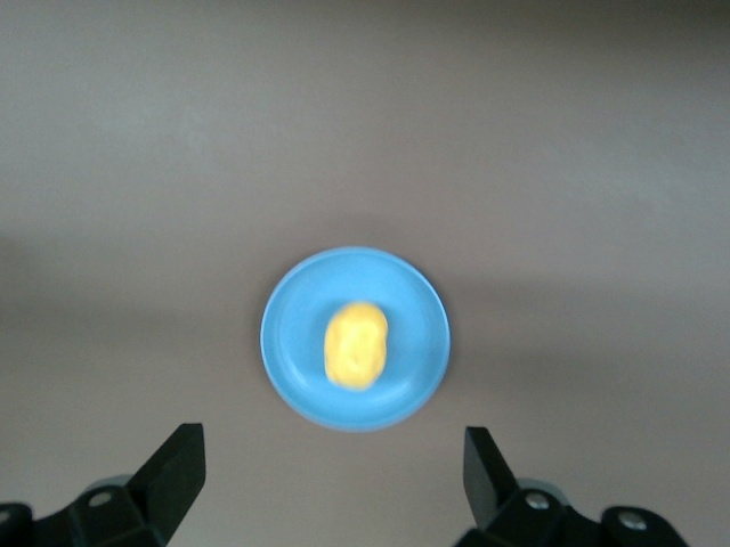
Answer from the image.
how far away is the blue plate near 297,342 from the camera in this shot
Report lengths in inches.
18.8 in

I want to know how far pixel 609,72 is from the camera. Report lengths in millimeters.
443 mm

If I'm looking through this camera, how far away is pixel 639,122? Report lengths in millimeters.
450 mm

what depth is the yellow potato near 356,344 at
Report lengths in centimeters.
43.2 cm

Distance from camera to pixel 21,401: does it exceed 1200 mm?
no

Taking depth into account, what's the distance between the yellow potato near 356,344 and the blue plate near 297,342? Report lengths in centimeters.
8.0 cm

